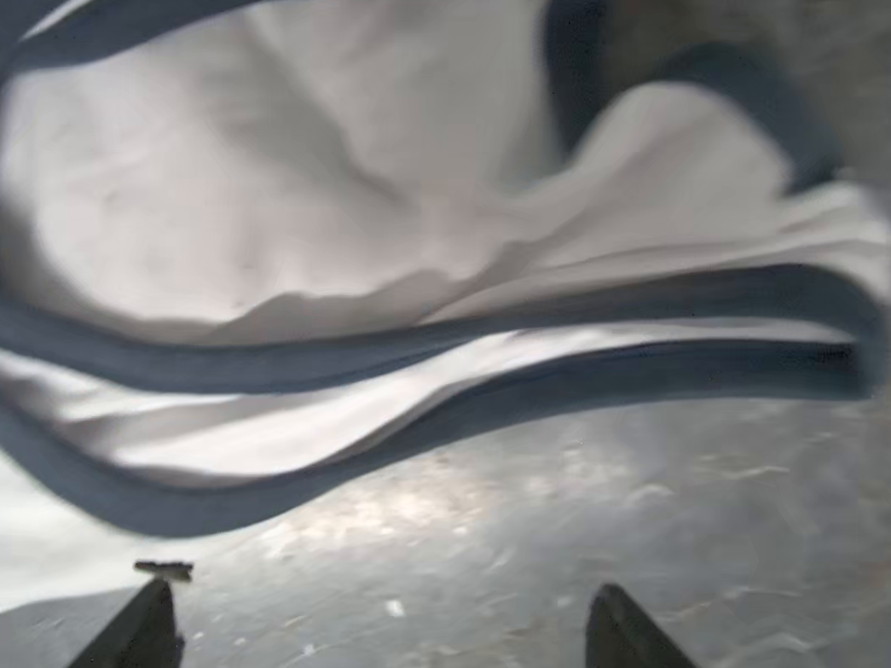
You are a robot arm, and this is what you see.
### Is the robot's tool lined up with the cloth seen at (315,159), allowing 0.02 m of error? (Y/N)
N

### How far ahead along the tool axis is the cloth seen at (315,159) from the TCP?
9.5 cm

